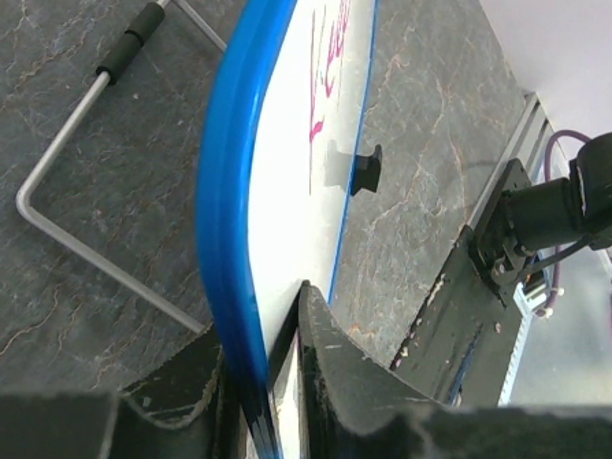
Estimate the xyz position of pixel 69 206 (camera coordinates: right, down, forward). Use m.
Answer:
(-0.096, -0.009, 0.212)

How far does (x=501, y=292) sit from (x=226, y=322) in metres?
0.461

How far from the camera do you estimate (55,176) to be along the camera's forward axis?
212 mm

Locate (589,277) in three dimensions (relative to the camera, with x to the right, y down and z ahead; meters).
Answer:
(0.379, 0.064, 0.735)

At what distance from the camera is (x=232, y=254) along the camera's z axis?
62 mm

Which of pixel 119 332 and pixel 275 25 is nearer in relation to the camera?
pixel 275 25

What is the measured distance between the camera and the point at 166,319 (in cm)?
23.3

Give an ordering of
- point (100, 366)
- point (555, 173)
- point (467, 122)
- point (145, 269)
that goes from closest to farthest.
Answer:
point (100, 366) → point (145, 269) → point (467, 122) → point (555, 173)

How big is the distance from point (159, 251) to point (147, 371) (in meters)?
0.053

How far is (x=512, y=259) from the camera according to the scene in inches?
20.39

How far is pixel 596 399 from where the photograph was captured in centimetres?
63.0

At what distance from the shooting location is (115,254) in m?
0.223

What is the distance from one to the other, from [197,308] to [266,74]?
0.197 metres

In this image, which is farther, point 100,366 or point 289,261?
point 100,366

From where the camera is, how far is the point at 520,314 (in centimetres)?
52.5

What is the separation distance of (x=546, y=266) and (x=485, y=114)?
0.184 metres

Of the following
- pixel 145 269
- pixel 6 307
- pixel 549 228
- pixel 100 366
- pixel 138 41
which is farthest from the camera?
pixel 549 228

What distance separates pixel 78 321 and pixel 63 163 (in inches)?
2.55

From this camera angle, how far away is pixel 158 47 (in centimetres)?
27.0

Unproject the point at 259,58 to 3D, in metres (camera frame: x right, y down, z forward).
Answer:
(-0.006, -0.021, 0.065)

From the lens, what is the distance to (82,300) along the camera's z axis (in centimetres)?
20.7

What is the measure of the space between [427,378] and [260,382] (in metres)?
0.310

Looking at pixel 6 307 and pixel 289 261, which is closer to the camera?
pixel 289 261
